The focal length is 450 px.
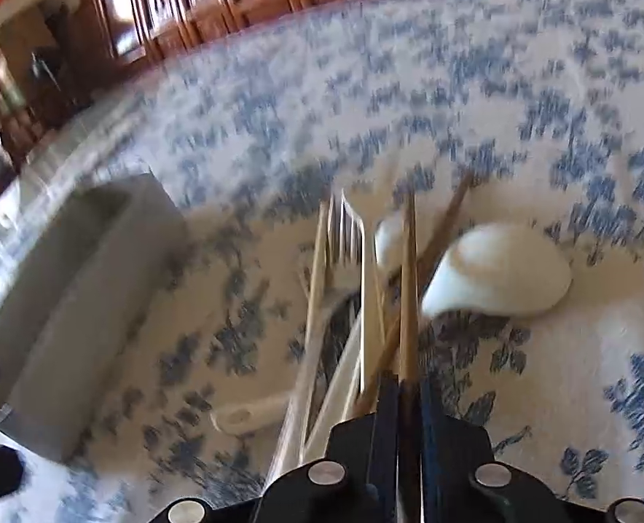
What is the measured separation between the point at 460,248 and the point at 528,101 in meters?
0.171

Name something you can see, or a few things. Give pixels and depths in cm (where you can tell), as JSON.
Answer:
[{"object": "brown chopstick", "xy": [409, 288]}, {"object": "white ceramic spoon", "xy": [503, 273], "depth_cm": 16.8}]

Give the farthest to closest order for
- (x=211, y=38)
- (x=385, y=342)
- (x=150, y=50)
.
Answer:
1. (x=150, y=50)
2. (x=211, y=38)
3. (x=385, y=342)

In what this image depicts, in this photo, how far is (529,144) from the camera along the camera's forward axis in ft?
0.814

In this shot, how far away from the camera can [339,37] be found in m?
0.534

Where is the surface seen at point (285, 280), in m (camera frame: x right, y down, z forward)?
(-0.021, 0.010, 0.249)

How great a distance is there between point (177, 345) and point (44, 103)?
6.407ft

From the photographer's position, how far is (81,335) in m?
0.242

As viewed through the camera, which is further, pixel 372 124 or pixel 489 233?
pixel 372 124

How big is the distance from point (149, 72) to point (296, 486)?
190.4 centimetres

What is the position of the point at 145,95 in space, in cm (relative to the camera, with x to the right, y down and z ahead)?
(-34.1, -30.6, 75.5)

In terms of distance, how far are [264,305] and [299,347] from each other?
40 millimetres

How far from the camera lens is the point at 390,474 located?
0.253ft

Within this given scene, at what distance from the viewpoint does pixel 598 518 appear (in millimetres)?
61

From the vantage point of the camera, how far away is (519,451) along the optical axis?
13.8 cm

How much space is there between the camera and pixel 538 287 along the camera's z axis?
0.544 ft

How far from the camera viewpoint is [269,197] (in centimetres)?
31.7

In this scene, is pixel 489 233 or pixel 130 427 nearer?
pixel 489 233
